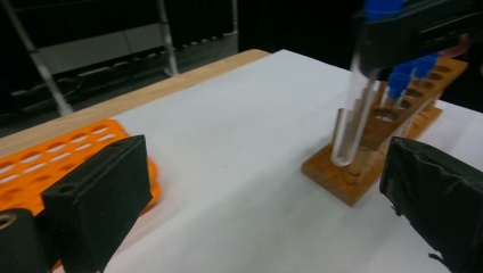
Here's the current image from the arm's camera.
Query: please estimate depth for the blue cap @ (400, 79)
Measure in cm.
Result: ~21.1 centimeters
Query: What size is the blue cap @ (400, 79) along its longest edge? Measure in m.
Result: ~0.023 meters
